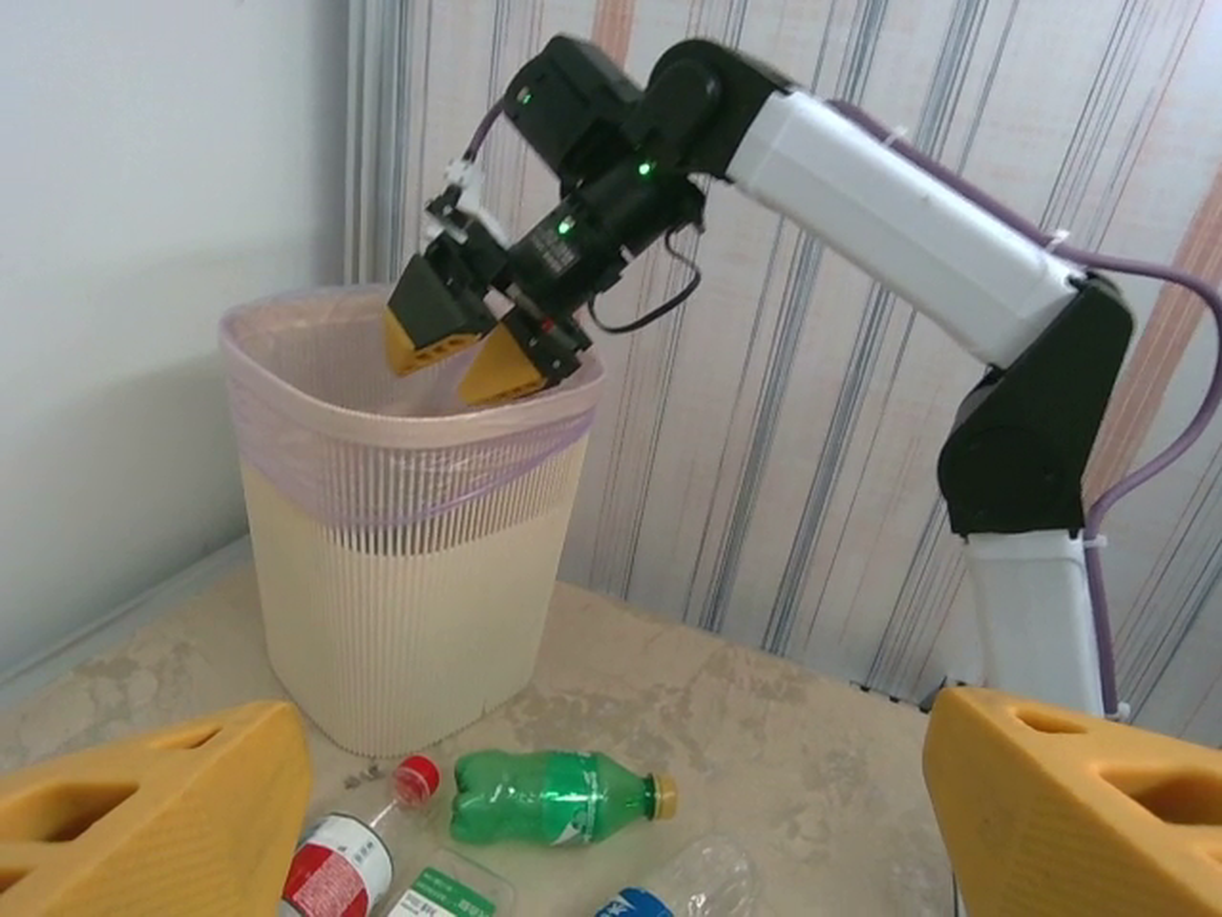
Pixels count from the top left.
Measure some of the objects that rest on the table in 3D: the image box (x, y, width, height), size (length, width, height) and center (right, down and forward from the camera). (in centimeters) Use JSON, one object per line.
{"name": "green plastic bottle", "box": [451, 751, 227, 95], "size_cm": [15.7, 4.2, 6.0], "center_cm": [-3.3, 24.9, 52.5]}

